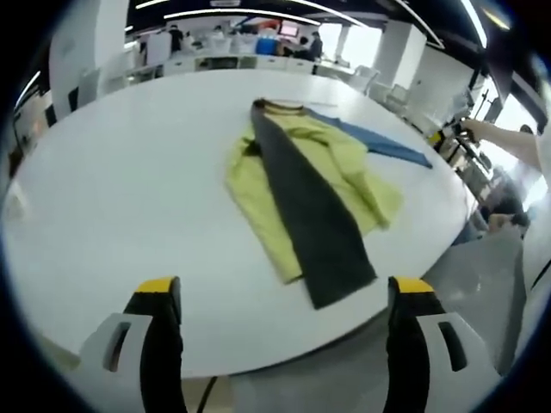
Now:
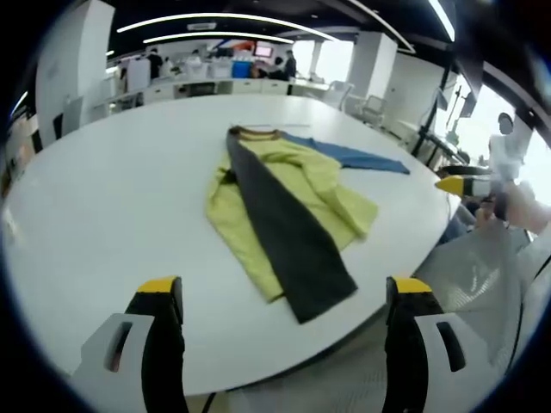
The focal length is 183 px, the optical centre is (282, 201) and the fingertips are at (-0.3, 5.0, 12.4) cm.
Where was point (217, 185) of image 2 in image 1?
[240, 156]
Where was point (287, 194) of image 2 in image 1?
[312, 171]
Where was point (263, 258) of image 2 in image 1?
[284, 235]
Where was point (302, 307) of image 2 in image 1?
[320, 291]
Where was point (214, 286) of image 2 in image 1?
[229, 261]
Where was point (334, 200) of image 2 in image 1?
[360, 183]
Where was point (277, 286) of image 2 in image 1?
[296, 267]
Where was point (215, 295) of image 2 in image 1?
[229, 272]
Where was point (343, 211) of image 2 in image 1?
[369, 195]
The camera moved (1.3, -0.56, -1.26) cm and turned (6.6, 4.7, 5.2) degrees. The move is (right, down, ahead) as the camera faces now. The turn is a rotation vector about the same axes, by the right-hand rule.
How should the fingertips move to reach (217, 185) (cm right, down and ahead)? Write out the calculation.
In image 1: (240, 156)
Lens distortion: small
Without the rotation = (240, 156) rotated by (-6.6, -4.7, -5.2) degrees = (222, 182)
Parallax in x = 222 - 217 = 5 px, too small to triangulate
Estimated depth: about 29.1 cm
Right of the camera: about -10.9 cm
Down from the camera: about -2.7 cm
Offset = (right, down, depth) - fingertips = (-10.9, -2.7, 29.1) - (-0.3, 5.0, 12.4) = (-10.6, -7.7, 16.7) cm
Between the fingers? no
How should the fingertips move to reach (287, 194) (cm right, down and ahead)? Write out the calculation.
In image 1: (312, 171)
Lens distortion: small
Without the rotation = (312, 171) rotated by (-6.6, -4.7, -5.2) degrees = (295, 191)
Parallax in x = 295 - 287 = 8 px, too small to triangulate
Estimated depth: about 30.4 cm
Right of the camera = (x - centre x) * depth / focal length = (287 - 282) * 30.4 / 183 = 0.8 cm
Down from the camera = (y - centre y) * depth / focal length = (194 - 201) * 30.4 / 183 = -1.2 cm
Offset = (right, down, depth) - fingertips = (0.8, -1.2, 30.4) - (-0.3, 5.0, 12.4) = (1.1, -6.2, 18.0) cm
Between the fingers? no
